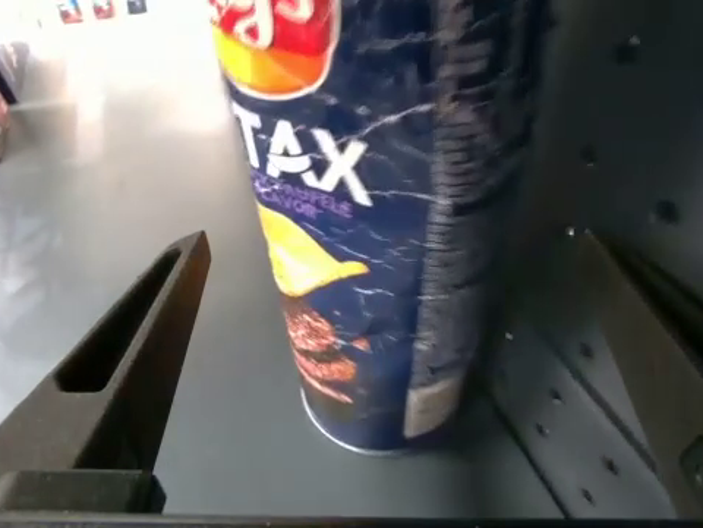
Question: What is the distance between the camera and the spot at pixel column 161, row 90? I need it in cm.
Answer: 44.9 cm.

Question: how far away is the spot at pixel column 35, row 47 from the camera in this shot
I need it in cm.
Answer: 52.5 cm.

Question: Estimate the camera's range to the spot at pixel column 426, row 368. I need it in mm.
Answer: 161 mm.

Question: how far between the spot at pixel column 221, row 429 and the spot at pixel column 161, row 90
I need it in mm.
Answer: 351 mm.

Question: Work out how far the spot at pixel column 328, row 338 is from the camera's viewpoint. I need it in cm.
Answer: 15.5 cm.

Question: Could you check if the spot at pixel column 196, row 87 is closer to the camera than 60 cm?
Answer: Yes.

